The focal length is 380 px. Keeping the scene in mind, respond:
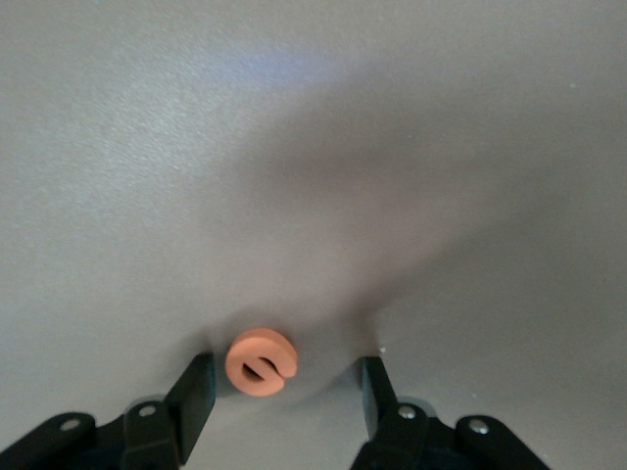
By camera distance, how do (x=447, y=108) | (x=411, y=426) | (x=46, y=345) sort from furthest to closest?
(x=46, y=345)
(x=447, y=108)
(x=411, y=426)

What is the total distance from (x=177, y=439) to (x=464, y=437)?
8.5 centimetres

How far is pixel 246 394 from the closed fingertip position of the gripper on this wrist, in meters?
0.020

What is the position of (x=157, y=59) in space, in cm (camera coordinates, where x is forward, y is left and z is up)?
(12.5, 5.3, 5.9)

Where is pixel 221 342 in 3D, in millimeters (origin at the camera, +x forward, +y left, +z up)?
(150, 37, -42)

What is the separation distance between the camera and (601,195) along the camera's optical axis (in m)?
0.135

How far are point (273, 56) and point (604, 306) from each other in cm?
15.4

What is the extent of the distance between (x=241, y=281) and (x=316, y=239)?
0.108 ft

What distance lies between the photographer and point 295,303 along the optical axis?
146 millimetres

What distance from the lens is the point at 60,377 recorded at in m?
0.154

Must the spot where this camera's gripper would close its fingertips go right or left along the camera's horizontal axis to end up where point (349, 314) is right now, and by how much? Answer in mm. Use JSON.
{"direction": "right", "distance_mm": 24}

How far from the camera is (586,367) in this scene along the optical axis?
151 millimetres

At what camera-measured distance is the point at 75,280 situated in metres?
0.144

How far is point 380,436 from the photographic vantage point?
0.100 meters

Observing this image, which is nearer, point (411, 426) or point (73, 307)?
point (411, 426)

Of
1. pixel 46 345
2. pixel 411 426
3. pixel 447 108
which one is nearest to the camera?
pixel 411 426

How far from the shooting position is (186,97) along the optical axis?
0.128 metres

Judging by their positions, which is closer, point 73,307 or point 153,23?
point 153,23

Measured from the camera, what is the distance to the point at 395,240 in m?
0.139

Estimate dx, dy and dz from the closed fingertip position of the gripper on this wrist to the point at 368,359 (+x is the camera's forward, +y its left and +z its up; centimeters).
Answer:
(-1.6, -3.1, 1.2)

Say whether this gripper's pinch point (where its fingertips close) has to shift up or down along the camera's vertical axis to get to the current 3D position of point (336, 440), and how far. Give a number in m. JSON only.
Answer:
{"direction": "down", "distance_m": 0.027}

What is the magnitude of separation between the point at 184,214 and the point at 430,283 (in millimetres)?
95

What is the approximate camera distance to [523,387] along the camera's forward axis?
0.504ft

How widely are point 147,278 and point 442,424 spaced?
0.375 feet

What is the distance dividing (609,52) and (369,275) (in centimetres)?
10.9

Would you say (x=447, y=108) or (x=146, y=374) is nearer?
(x=447, y=108)

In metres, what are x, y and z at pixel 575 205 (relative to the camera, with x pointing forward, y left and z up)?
(0.136, -0.094, 0.011)
